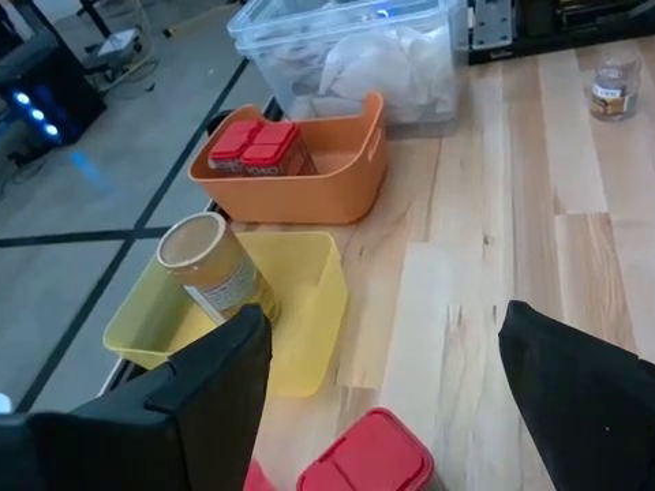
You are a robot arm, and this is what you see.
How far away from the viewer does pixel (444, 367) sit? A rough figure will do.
Its depth is about 13 inches.

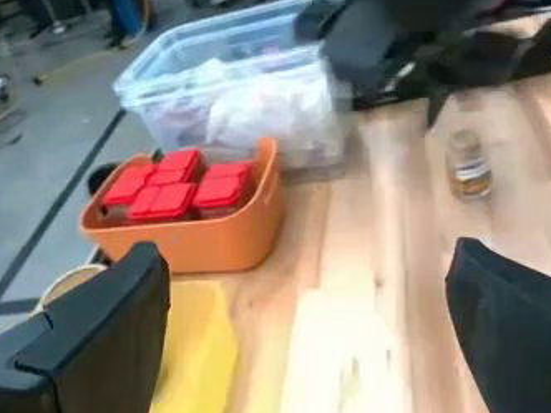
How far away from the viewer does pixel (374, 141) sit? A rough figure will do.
Its depth is about 27 inches.

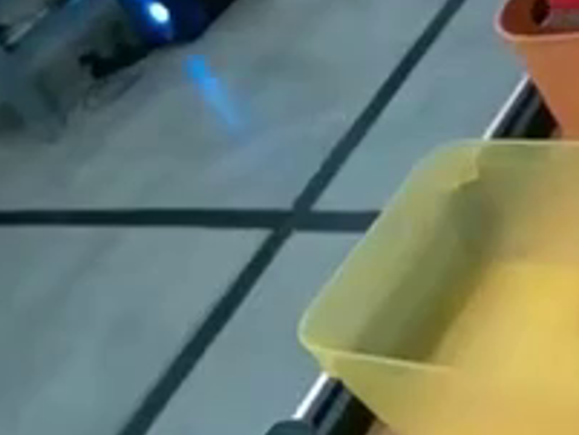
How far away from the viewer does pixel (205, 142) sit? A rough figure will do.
Its depth is about 118 inches.

